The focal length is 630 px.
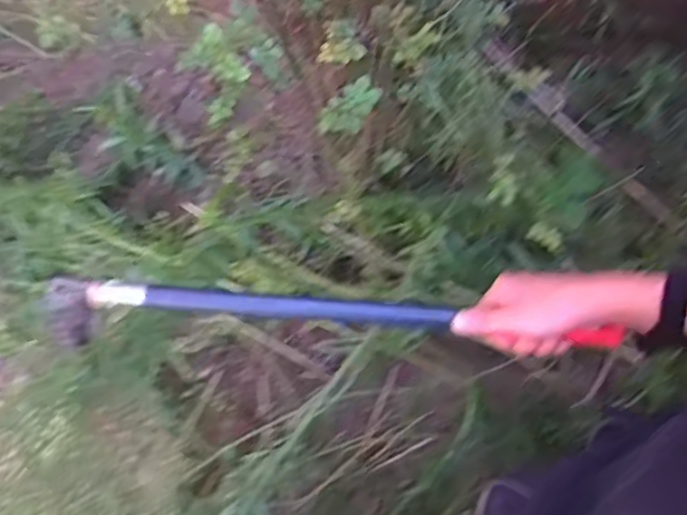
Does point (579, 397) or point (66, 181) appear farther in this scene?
point (66, 181)

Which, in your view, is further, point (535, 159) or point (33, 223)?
point (33, 223)

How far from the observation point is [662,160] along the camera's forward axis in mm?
1508

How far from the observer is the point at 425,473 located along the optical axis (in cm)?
142.6

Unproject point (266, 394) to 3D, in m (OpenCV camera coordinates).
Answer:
(-0.191, 0.342, 1.570)

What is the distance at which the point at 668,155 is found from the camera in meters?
1.498

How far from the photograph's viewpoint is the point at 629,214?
1.503 meters

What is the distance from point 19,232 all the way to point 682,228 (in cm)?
160.5

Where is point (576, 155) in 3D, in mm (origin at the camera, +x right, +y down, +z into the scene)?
(515, -225, 1388)

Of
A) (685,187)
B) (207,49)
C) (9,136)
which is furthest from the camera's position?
(9,136)

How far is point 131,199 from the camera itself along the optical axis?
186.6 cm

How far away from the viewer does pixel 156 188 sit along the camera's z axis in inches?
71.88

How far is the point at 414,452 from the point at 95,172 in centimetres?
122.9

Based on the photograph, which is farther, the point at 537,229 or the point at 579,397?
the point at 579,397

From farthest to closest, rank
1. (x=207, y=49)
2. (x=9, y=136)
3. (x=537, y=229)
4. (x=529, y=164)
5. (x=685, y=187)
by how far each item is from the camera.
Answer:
(x=9, y=136) > (x=685, y=187) > (x=529, y=164) > (x=537, y=229) > (x=207, y=49)

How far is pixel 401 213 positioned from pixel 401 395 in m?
0.584

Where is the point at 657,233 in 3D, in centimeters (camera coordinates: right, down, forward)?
(70.7, -5.4, 141.8)

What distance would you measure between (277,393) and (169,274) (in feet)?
1.335

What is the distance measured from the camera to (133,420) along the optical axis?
4.823ft

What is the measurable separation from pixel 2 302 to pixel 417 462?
111.6 cm

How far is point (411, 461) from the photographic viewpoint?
152.4cm

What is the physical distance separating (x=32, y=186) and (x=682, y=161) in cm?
159.9

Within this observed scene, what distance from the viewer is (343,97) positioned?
86.2cm
